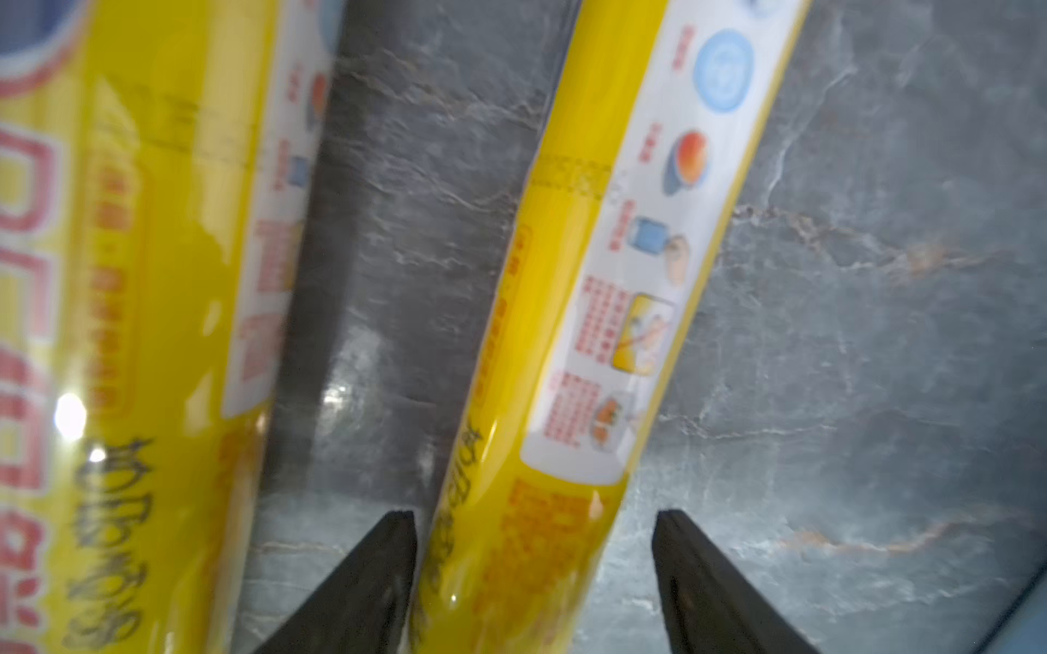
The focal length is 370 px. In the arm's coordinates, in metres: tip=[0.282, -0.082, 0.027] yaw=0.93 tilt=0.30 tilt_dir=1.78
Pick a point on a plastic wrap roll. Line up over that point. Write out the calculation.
Plastic wrap roll: pixel (674, 69)
Going straight down, the gripper lands at: (525, 529)
Error right in the picture ≈ 0.021 m
Error up in the picture ≈ 0.094 m
Picture right, in the arm's axes = (cos(yaw), sin(yaw)) = (cos(0.93), sin(0.93)) = (0.598, 0.802)
Picture up, in the arm's axes = (-sin(yaw), cos(yaw)) = (-0.802, 0.598)
Move = error right · picture right + error up · picture up = 0.021 · (0.598, 0.802) + 0.094 · (-0.802, 0.598) = (-0.063, 0.073) m
Goal = tip + move = (0.282, -0.082) + (-0.063, 0.073) = (0.219, -0.009) m
Distance to move = √((-0.063)² + 0.073²) = 0.096 m
Lined up before the move (within 0.02 m)? 0.096 ≥ 0.02, so no
